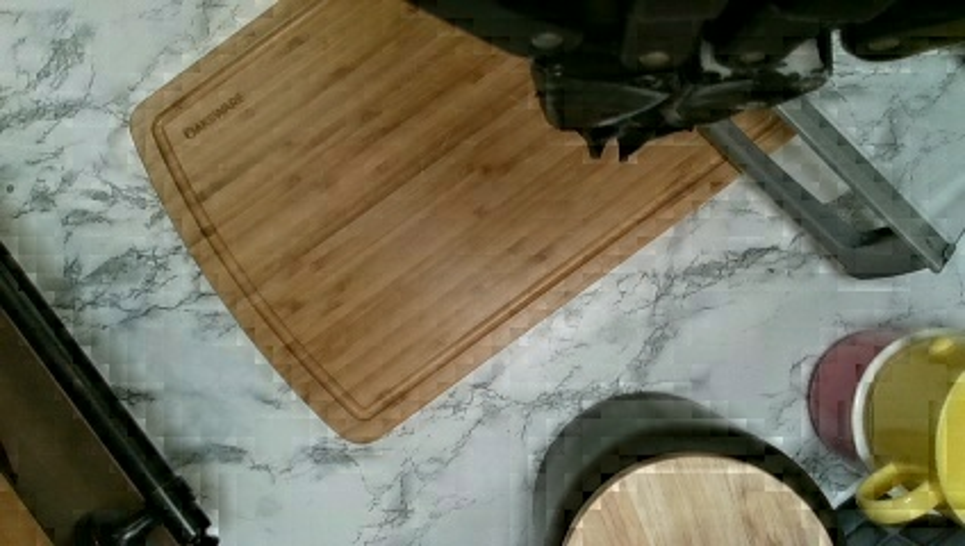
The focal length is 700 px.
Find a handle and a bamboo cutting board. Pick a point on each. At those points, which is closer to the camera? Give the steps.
Handle: at (893, 510), depth: about 34.8 cm
Bamboo cutting board: at (397, 219), depth: about 49.4 cm
Depths: 34.8 < 49.4
Closer to the camera: handle
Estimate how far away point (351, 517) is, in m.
0.502
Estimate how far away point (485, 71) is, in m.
0.498
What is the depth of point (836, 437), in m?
0.453
